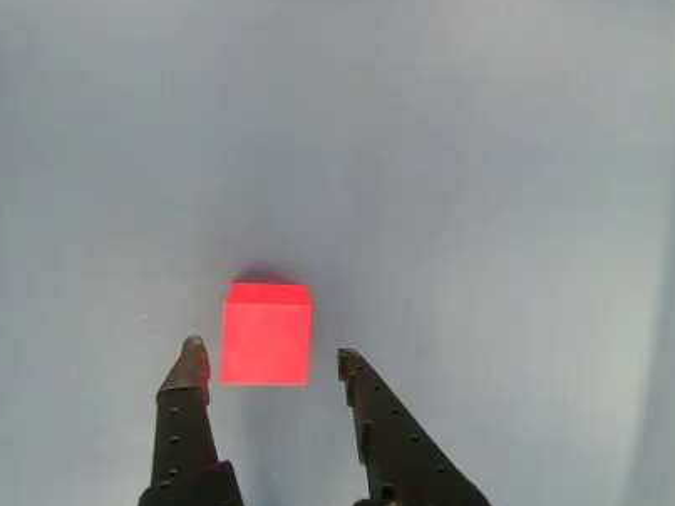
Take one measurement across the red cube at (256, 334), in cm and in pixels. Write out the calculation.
Real size ≈ 2.8 cm
Edges: (223, 333), (308, 336)
Size in the image = √((308 - 223)² + (336 - 333)²) = 85 px
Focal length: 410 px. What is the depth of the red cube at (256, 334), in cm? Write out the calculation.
Depth = focal length · real size / size in the image = 410 · 2.8 / 85 = 13.5 cm
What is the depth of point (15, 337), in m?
0.164
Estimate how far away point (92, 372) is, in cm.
16.8
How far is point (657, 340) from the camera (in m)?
0.178
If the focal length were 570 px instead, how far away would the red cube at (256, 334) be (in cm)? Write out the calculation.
Depth = focal length · real size / size in the image = 570 · 2.8 / 85 = 18.8 cm
